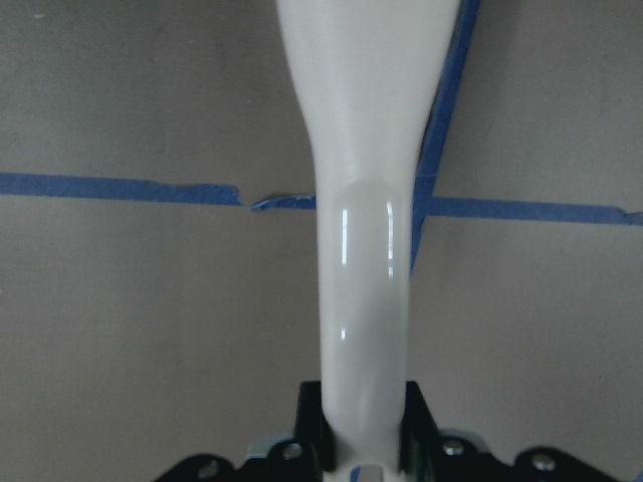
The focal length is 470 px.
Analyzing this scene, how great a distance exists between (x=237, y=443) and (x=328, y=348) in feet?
0.651

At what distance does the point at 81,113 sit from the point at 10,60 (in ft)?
0.095

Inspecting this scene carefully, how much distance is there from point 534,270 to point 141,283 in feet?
0.661

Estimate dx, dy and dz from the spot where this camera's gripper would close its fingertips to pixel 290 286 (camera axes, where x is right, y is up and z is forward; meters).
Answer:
(-0.028, 0.035, 0.076)

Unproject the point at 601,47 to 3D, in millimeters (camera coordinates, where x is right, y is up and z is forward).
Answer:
(113, 79, 188)

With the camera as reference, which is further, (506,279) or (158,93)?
(506,279)

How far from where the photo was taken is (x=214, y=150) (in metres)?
0.196

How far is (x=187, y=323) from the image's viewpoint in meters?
0.243

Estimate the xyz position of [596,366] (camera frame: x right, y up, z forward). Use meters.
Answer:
(0.171, -0.077, 0.291)

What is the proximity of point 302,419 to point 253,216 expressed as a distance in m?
0.106

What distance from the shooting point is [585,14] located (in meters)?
0.181

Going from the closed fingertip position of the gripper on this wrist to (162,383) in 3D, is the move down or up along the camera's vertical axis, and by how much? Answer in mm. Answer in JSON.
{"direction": "down", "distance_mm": 22}

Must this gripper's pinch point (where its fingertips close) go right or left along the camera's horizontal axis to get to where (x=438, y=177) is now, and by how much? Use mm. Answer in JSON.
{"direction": "right", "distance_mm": 40}

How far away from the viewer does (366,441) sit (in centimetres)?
13.2

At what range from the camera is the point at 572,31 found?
0.602 feet

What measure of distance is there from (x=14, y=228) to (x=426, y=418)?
19.0 centimetres

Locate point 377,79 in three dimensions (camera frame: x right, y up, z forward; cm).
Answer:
(1.3, 4.0, 11.3)

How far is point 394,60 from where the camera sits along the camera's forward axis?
0.373 feet

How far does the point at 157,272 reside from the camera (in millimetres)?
225

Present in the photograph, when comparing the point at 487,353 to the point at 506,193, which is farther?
the point at 487,353

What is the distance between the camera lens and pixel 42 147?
18.9 cm

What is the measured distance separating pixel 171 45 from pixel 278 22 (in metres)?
0.041

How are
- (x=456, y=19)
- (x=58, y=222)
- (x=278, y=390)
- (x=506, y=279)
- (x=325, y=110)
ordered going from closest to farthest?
(x=325, y=110), (x=456, y=19), (x=58, y=222), (x=506, y=279), (x=278, y=390)

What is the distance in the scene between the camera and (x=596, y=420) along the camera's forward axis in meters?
0.320

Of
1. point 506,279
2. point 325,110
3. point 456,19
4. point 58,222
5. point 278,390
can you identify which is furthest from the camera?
point 278,390

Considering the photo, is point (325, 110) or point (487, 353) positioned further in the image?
point (487, 353)

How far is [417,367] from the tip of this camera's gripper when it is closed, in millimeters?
124
